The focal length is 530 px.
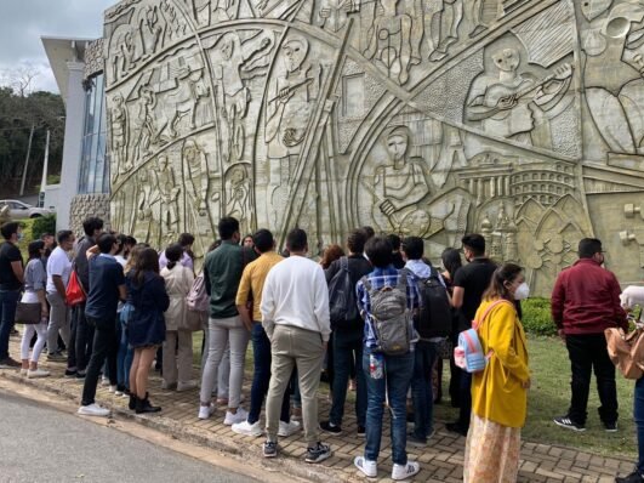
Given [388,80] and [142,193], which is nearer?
[388,80]

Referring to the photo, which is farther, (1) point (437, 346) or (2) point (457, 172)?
(2) point (457, 172)

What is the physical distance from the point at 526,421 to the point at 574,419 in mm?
425

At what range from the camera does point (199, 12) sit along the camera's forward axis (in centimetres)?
1394

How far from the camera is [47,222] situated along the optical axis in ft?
84.1

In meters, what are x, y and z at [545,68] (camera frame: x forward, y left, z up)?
(9.26, -3.91, 3.03)

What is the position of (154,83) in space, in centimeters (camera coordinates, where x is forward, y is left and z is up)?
(1494, 472, 447)

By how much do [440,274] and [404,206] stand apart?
550cm

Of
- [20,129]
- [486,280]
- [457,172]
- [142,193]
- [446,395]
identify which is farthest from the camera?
[20,129]

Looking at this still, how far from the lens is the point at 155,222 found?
14853 mm

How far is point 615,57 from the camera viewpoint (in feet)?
28.7

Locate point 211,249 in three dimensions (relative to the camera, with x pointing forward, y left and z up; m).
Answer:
(5.91, 1.23, -0.09)

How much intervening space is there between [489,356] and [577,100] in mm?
7213

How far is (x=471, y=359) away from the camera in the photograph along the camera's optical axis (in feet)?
11.0

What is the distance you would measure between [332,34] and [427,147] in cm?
342

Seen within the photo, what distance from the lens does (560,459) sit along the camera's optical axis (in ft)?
13.7

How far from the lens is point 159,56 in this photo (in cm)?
1481

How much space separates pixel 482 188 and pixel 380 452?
6586 millimetres

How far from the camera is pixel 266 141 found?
12.5m

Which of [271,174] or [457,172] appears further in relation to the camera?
[271,174]

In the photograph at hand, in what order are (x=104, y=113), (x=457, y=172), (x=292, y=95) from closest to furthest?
(x=457, y=172), (x=292, y=95), (x=104, y=113)

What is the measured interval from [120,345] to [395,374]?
3.46 m

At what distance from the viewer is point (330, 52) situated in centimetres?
1151
